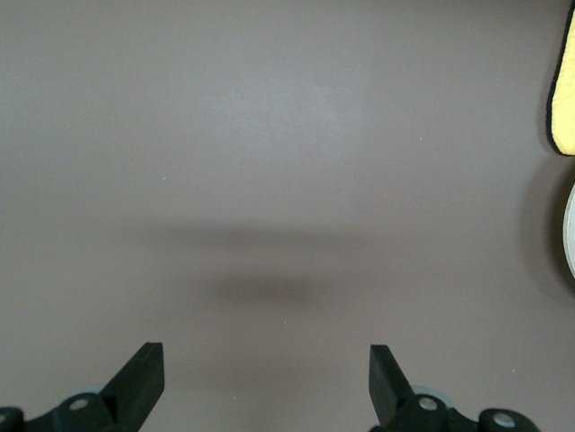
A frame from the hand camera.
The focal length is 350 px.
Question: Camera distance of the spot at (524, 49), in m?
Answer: 0.487 meters

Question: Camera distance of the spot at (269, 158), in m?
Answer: 0.496 meters

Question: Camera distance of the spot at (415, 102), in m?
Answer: 0.493 meters

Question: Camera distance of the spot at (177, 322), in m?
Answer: 0.524 meters

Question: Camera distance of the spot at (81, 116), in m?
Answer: 0.479 meters

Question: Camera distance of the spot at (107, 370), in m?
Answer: 0.532 meters

